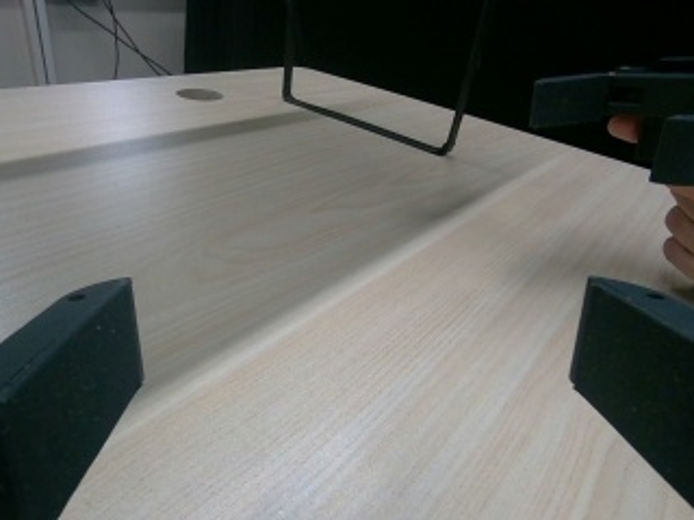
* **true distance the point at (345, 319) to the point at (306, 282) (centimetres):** 3.4
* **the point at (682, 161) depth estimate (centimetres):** 22.3
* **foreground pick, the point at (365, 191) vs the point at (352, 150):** point at (365, 191)
